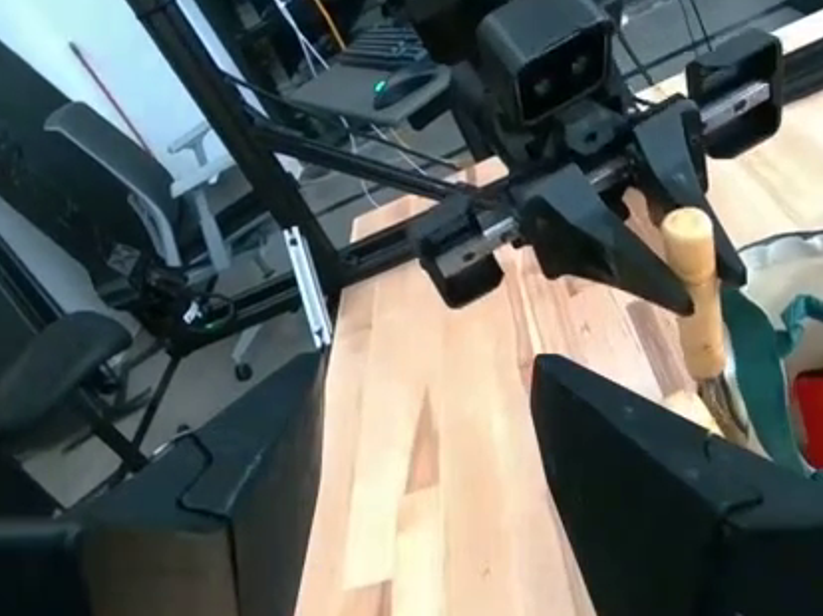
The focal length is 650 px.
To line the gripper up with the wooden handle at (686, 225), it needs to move ten centimetres right.
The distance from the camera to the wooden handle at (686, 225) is twenty-four centimetres.
